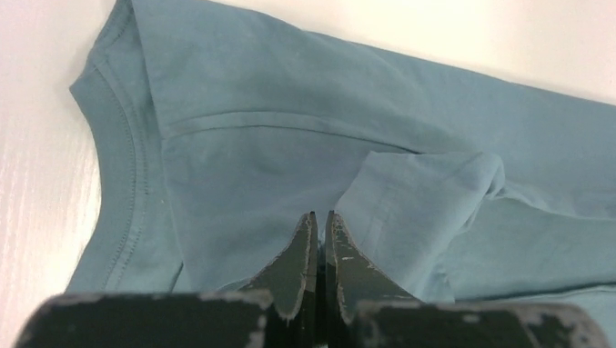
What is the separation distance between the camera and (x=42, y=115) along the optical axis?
0.244m

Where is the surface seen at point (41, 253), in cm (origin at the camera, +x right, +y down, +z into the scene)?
(-16.1, 4.8, 24.5)

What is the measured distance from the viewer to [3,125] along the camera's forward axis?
0.240 metres

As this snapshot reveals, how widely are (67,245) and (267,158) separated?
135 millimetres

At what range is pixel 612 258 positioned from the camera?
1.214 ft

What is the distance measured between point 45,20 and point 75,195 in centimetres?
10.7

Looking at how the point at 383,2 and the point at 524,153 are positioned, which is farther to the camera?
the point at 524,153

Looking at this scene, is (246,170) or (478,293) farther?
(478,293)

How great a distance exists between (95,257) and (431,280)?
9.47 inches

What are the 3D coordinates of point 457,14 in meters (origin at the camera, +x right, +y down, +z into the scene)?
(0.124, -0.133, 0.321)

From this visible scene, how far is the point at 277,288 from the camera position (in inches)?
3.19

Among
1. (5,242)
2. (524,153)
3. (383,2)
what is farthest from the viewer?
(524,153)

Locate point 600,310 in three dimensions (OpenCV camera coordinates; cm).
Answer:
(28.3, 13.2, 36.1)

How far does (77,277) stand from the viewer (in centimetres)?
24.7

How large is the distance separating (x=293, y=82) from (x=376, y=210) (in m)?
0.107

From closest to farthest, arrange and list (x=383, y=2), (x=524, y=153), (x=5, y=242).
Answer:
(x=5, y=242), (x=383, y=2), (x=524, y=153)

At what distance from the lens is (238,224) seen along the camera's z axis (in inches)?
10.45

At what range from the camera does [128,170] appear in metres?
0.256

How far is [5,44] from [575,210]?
0.457m

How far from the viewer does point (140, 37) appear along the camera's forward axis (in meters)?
0.257

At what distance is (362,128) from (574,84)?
0.227m

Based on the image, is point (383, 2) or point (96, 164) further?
point (383, 2)

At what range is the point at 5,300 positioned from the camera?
9.45 inches
